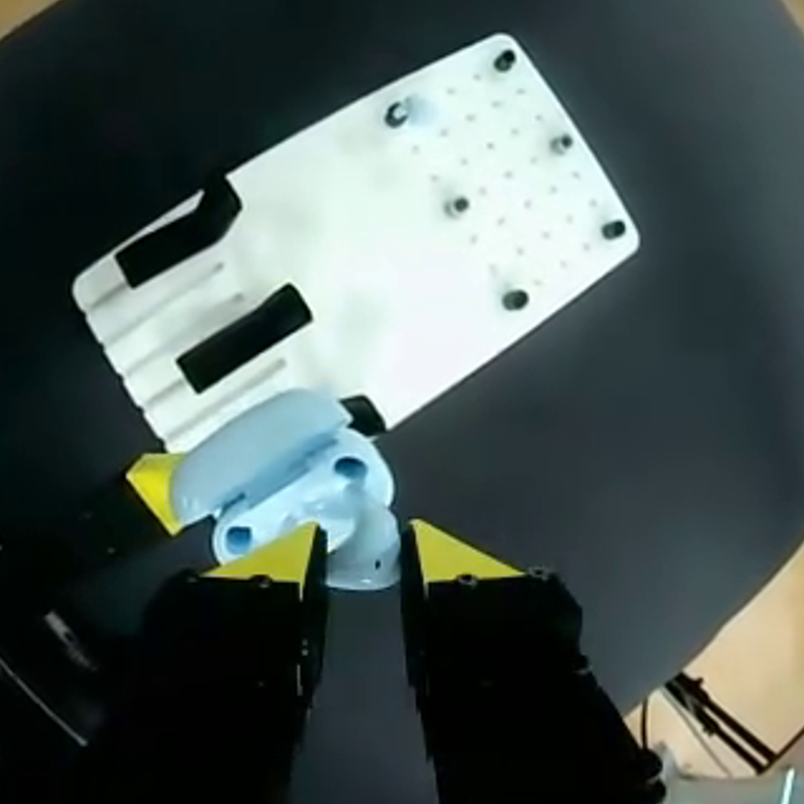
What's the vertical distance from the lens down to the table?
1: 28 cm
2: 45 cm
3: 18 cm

1

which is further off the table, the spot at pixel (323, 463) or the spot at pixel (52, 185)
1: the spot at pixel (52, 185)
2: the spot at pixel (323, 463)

2

